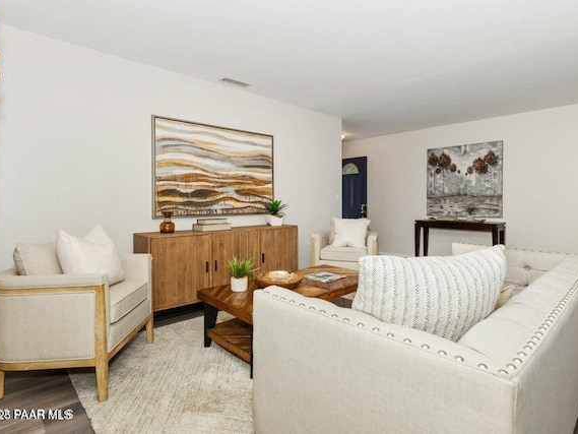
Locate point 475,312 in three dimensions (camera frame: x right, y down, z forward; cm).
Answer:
(61, 31, 111)

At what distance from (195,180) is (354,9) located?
7.37 ft

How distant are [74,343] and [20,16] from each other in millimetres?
2359

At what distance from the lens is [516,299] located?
1.14 meters

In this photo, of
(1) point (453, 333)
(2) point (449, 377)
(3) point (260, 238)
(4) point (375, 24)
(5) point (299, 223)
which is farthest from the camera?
(5) point (299, 223)

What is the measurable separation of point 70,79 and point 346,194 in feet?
17.5

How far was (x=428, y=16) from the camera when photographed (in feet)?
7.94

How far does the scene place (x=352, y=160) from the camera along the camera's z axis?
7.18m

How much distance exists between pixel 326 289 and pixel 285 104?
2.92 meters

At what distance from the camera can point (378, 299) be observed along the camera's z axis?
1.07m

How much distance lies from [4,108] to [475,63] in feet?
13.1

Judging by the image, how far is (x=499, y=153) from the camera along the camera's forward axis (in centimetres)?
518

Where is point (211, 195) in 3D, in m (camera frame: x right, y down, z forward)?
(-0.86, -0.24, 3.86)

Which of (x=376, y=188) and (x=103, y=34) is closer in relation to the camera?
(x=103, y=34)

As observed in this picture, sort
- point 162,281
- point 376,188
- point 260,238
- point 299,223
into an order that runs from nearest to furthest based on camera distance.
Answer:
point 162,281 < point 260,238 < point 299,223 < point 376,188

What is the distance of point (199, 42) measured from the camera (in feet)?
9.42

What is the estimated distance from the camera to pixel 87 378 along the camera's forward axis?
2.10m

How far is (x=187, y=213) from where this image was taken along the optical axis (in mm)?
3665

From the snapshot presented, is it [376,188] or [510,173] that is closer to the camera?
[510,173]

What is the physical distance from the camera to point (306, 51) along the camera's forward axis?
2.99 m

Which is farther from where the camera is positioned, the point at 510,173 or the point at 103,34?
the point at 510,173

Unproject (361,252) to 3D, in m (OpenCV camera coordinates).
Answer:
(0.87, 0.43, 4.10)

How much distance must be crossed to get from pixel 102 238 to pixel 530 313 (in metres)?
2.54
